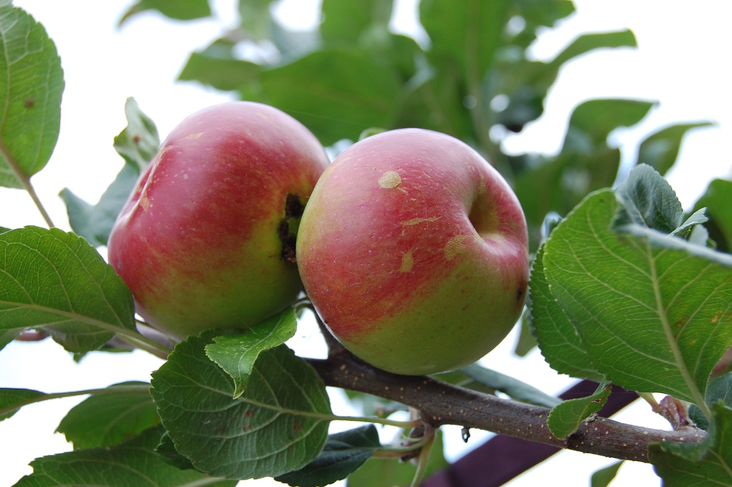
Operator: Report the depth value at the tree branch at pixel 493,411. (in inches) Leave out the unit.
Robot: 10.9
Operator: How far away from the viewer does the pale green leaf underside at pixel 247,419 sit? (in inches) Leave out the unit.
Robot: 10.9
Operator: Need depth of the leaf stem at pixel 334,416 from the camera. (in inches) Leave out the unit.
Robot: 11.4
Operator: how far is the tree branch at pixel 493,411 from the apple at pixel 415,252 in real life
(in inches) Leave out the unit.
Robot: 2.3
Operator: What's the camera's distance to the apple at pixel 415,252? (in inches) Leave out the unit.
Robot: 9.9
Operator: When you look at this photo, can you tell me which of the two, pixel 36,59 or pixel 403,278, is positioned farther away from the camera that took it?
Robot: pixel 36,59
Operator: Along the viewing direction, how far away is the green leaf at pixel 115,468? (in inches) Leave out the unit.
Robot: 12.0
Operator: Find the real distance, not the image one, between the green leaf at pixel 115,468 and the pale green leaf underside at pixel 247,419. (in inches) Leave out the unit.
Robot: 2.3
